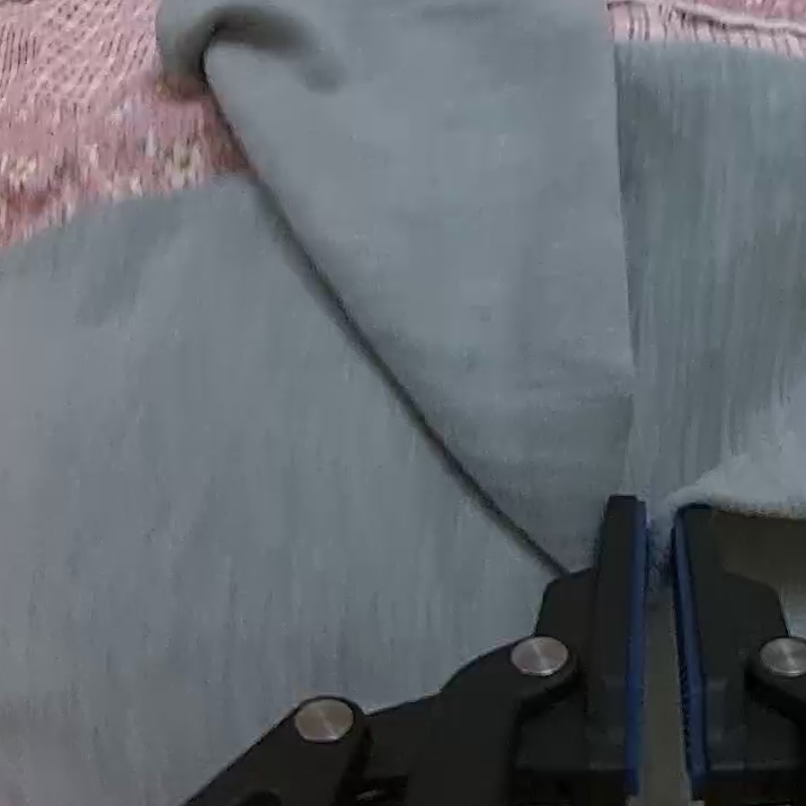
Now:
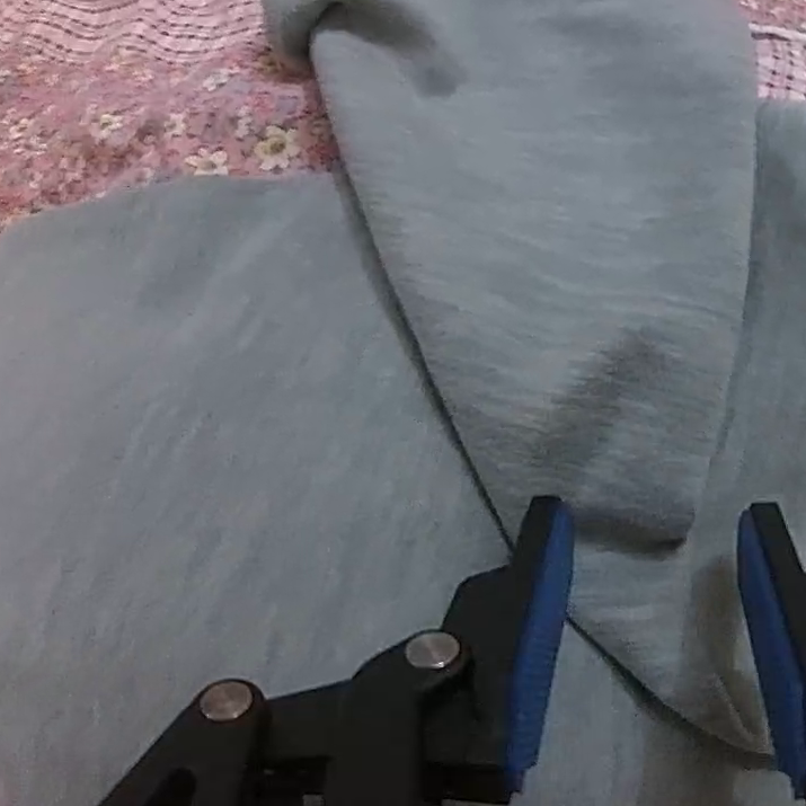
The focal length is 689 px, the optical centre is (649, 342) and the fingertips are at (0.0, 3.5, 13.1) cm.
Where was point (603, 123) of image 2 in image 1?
[477, 88]
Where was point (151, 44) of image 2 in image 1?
[55, 91]
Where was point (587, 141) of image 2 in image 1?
[466, 105]
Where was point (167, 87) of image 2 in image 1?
[75, 126]
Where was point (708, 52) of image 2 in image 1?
[564, 11]
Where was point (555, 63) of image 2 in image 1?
[428, 47]
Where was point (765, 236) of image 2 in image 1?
[639, 147]
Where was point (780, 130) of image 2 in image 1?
[637, 63]
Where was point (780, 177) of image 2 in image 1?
[644, 101]
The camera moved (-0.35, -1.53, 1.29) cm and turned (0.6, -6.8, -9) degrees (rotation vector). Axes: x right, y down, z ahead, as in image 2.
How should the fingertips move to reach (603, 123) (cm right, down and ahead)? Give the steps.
Same point in image 1: (477, 88)
Lens distortion: too large to triangulate
Estimated depth ≈ 15.0 cm
Right of the camera = (x - centre x) × depth / focal length = (603 - 649) × 15.0 / 689 = -1.0 cm
Down from the camera = (y - centre y) × depth / focal length = (123 - 342) × 15.0 / 689 = -4.8 cm
From the fingertips = (right, down, depth) - fingertips = (-1.0, -4.8, 15.0) - (0.0, 3.5, 13.1) = (-1.0, -8.3, 1.9) cm
Between the fingers? no
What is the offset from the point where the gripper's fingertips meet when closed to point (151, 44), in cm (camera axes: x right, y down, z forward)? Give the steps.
Same point in image 1: (55, 91)
Lens distortion: too large to triangulate
Estimated depth ≈ 16.6 cm
Right of the camera ≈ -16.3 cm
Down from the camera ≈ -9.8 cm
From the fingertips = (right, down, depth) - fingertips = (-16.3, -9.8, 16.6) - (0.0, 3.5, 13.1) = (-16.3, -13.3, 3.5) cm
Between the fingers? no
